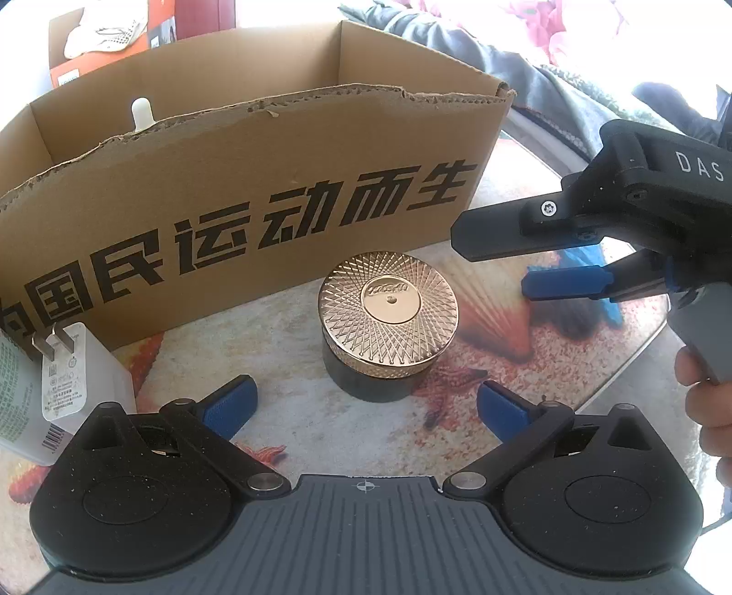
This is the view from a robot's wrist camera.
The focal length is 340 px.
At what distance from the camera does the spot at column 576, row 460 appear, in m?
Seen from the camera, the spot at column 576, row 460 lies at a depth of 0.061 m.
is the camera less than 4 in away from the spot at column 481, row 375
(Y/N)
N.
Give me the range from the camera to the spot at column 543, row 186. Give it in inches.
The range from the camera to the spot at column 543, row 186 is 11.5 in.
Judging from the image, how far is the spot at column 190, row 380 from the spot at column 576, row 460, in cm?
The distance of the spot at column 190, row 380 from the spot at column 576, row 460 is about 16.1 cm.
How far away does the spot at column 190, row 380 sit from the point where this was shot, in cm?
In camera coordinates, the spot at column 190, row 380 has a depth of 15.1 cm.
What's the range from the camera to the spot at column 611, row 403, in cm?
The spot at column 611, row 403 sits 16.7 cm from the camera.
